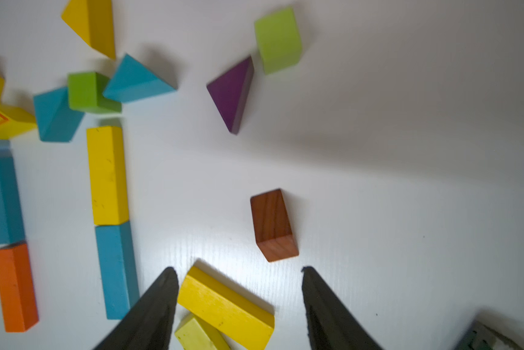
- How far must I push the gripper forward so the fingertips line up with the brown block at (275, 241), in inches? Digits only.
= 2.4
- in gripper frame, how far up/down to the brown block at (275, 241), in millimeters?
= 38 down
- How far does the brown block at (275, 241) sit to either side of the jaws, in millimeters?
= 31 to the right
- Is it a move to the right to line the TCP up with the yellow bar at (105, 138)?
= no
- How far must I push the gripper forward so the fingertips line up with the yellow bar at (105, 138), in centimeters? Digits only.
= 12.5
